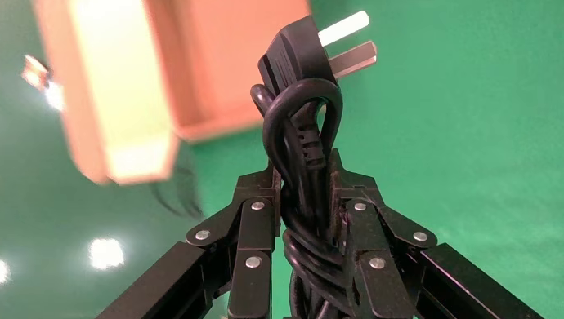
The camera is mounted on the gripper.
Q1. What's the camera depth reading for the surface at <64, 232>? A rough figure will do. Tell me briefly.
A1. It's roughly 0.56 metres from the lens.

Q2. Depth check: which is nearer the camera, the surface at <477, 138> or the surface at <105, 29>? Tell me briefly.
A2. Closer: the surface at <477, 138>

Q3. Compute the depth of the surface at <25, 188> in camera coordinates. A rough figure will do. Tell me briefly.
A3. Somewhere near 0.57 metres.

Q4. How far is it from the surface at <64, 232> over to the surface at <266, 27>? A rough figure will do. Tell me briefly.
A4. Estimated: 0.45 metres.

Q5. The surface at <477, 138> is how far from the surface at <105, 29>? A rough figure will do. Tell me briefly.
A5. They're about 0.47 metres apart.

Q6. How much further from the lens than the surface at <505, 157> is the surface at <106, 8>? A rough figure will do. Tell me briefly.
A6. Close to 0.08 metres.

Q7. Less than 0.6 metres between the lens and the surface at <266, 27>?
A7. Yes.

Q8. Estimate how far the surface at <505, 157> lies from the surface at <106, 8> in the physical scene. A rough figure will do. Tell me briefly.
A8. 0.51 metres

